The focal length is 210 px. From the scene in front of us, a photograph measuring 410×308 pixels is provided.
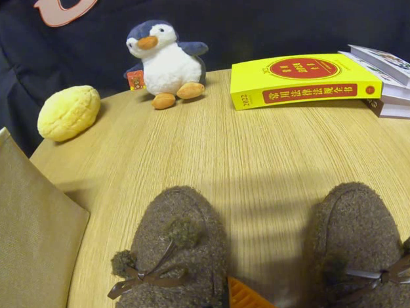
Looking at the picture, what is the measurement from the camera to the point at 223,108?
38.1cm

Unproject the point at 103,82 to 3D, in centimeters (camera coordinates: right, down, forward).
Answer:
(-37.2, -32.0, 69.8)

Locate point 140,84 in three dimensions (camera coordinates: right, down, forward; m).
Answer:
(-0.143, -0.180, 0.444)

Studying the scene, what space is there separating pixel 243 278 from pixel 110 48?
768 millimetres

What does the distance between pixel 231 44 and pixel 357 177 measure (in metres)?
0.53

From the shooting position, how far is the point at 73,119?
0.42m

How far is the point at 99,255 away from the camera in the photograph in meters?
0.21

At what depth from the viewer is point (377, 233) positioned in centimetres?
10.1

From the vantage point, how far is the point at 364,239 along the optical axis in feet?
0.34

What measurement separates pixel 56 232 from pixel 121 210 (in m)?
0.09

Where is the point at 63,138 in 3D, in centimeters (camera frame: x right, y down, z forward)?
(-33.3, -5.8, 43.4)

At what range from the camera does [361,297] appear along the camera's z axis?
0.233 feet

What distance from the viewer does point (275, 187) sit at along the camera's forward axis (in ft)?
0.75

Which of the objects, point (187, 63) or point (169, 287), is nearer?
point (169, 287)

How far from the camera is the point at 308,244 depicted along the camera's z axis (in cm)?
16.8

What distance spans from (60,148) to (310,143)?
51.9 centimetres

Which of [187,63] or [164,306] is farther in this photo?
[187,63]

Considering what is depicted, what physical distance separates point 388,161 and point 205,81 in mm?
397

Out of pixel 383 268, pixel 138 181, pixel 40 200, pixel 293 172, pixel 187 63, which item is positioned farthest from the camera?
pixel 187 63

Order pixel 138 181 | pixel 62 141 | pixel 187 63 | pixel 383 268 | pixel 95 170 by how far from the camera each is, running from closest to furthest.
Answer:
pixel 383 268, pixel 138 181, pixel 95 170, pixel 187 63, pixel 62 141

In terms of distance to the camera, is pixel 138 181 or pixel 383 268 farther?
pixel 138 181

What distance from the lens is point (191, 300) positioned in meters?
0.09

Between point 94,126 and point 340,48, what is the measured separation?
707mm
